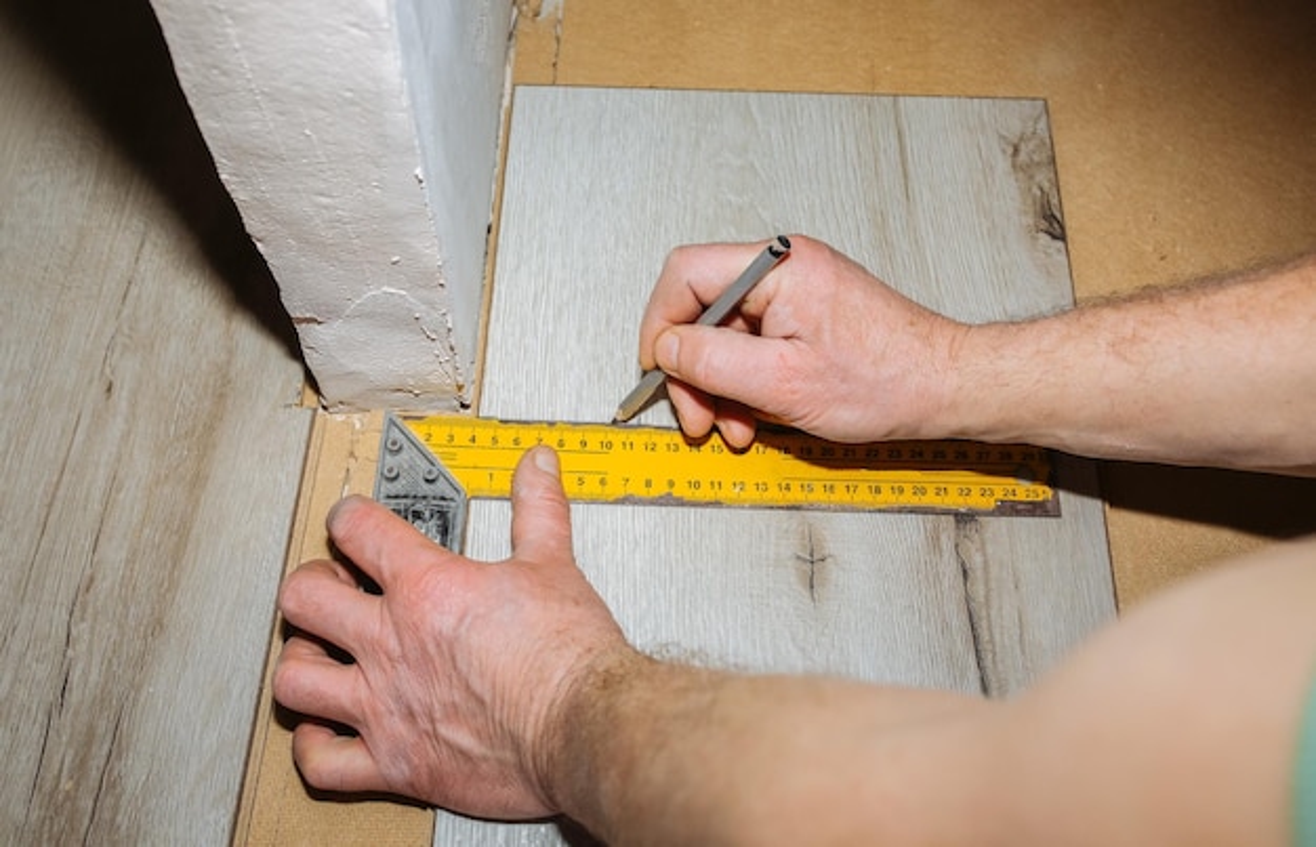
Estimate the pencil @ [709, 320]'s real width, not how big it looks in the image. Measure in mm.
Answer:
7 millimeters
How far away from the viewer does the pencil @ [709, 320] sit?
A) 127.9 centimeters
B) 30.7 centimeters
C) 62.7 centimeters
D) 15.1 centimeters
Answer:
C
